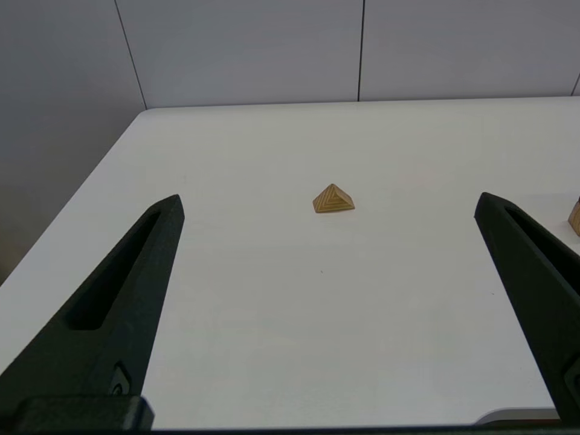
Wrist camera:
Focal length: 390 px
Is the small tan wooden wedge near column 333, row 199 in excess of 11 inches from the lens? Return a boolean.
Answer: True
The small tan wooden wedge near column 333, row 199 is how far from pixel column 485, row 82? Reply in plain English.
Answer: Measured point to point, pixel column 485, row 82 and the small tan wooden wedge near column 333, row 199 are 43.9 centimeters apart.
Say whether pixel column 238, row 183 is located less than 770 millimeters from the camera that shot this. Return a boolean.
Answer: True
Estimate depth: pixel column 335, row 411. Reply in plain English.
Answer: Pixel column 335, row 411 has a depth from the camera of 28.1 centimeters.
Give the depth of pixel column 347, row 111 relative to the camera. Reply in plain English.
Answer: Measured from the camera, pixel column 347, row 111 is 67.9 centimeters away.
